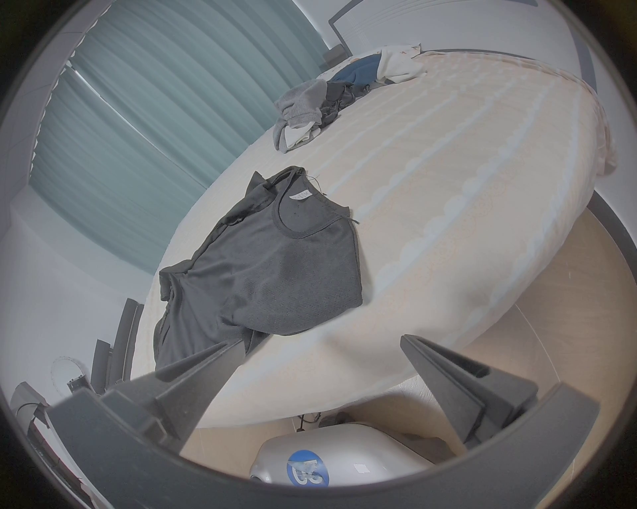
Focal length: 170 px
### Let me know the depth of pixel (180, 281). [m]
The range from the camera to pixel (180, 281) is 0.396 meters.

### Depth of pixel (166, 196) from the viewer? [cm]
From where the picture was taken, pixel (166, 196) is about 134.1 centimeters away.

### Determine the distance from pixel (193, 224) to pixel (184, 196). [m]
Between pixel (193, 224) and pixel (184, 196), the distance is 1.077 meters.

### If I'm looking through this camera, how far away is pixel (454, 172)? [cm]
The range from the camera to pixel (454, 172) is 13.9 centimeters.

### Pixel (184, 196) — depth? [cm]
Pixel (184, 196) has a depth from the camera of 142.0 centimeters.

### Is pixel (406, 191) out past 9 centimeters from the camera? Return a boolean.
true

